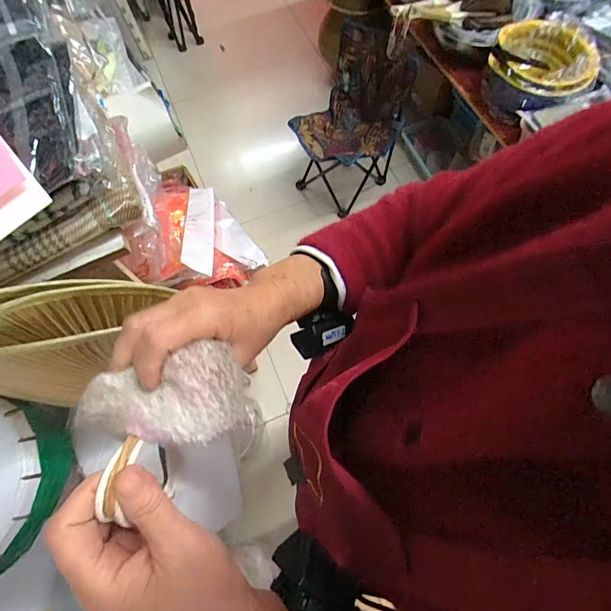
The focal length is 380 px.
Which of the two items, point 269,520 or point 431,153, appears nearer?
point 269,520

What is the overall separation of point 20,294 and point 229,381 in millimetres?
267

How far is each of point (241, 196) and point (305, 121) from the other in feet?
1.505

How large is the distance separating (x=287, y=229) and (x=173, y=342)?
59.44 inches

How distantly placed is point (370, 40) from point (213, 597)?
1453 millimetres

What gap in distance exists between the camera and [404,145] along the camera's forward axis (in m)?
1.653

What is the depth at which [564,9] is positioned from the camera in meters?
1.132

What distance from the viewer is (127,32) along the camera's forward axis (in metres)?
1.793

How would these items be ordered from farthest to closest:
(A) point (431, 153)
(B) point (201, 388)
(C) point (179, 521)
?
(A) point (431, 153)
(B) point (201, 388)
(C) point (179, 521)

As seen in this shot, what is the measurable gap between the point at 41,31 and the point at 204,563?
67.1 centimetres

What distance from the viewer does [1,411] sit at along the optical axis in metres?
0.540

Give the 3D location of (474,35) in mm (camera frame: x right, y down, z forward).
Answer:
(525, -839, 1161)

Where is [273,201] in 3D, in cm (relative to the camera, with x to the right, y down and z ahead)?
(-14.2, -46.6, 167.7)

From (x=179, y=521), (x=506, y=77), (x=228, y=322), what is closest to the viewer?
(x=179, y=521)

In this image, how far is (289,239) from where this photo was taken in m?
1.710

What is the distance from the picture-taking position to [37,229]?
0.416m

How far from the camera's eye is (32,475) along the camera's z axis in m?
0.513

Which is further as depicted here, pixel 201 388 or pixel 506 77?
pixel 506 77

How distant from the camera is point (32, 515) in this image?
0.508m

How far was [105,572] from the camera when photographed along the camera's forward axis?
0.190m

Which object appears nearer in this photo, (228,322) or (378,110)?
(228,322)

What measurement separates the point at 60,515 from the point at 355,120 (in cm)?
153.8

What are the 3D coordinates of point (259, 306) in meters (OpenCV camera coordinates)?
(-0.037, 0.001, 0.303)
